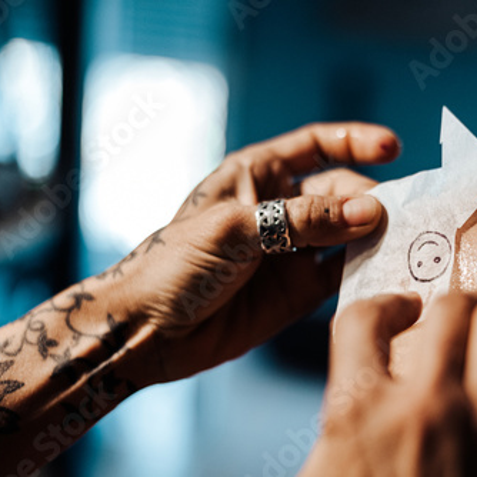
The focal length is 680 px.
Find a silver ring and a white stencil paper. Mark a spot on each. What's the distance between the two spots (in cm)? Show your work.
Silver ring: at (273, 227), depth: about 28.8 cm
White stencil paper: at (422, 222), depth: about 26.3 cm
Offset across the image: about 5.8 cm
Depth offset = 28.8 - 26.3 = 2.5 cm
Distance = sqrt(offset across the image^2 + depth offset^2) = sqrt(5.8^2 + 2.5^2) = 6.3 cm
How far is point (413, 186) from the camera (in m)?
0.27
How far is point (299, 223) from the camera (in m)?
0.28
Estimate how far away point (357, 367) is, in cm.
21.4
